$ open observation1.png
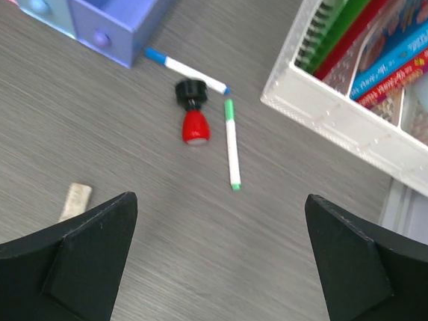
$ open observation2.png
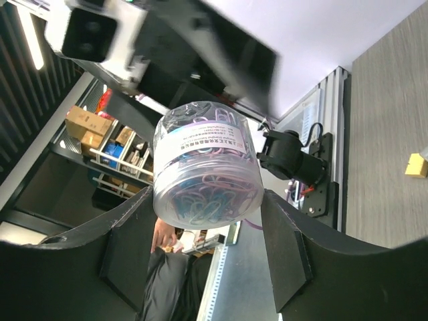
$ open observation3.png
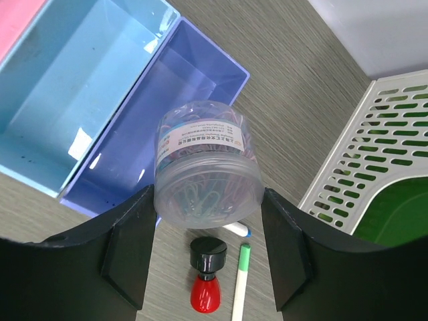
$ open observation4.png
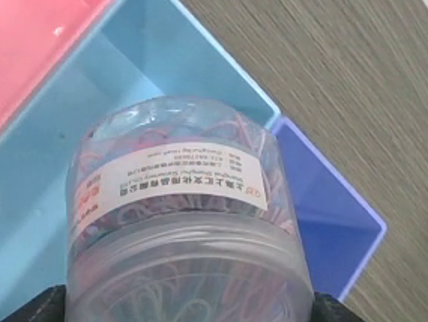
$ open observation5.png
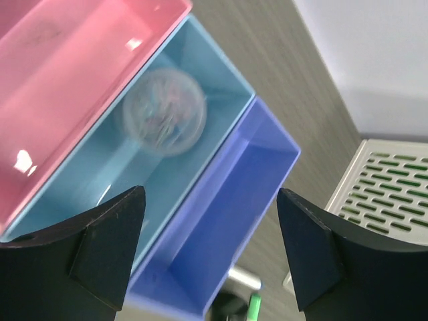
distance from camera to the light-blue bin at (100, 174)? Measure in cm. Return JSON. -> {"answer_cm": 21.3}
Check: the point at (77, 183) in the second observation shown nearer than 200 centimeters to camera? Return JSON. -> {"answer": false}
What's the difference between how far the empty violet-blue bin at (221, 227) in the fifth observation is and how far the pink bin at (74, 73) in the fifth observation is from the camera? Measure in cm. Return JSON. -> {"answer_cm": 5.2}
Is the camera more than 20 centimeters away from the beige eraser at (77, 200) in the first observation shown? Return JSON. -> {"answer": true}
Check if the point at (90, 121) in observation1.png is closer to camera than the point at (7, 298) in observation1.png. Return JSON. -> {"answer": false}
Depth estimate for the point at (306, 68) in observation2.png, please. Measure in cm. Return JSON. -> {"answer_cm": 71.8}
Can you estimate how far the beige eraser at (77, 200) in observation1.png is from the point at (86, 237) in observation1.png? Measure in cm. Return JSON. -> {"answer_cm": 24.2}
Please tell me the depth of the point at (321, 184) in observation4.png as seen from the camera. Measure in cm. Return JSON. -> {"answer_cm": 25.8}
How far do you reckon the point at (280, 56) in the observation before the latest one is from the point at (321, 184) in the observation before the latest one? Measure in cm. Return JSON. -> {"answer_cm": 9.0}
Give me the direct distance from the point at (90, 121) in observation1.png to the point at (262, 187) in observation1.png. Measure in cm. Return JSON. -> {"answer_cm": 22.8}
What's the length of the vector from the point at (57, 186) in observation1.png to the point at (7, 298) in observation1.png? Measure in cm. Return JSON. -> {"answer_cm": 29.1}
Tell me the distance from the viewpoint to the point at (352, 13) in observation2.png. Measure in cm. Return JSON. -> {"answer_cm": 56.3}
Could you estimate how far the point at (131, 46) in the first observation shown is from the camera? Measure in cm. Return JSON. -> {"answer_cm": 34.1}
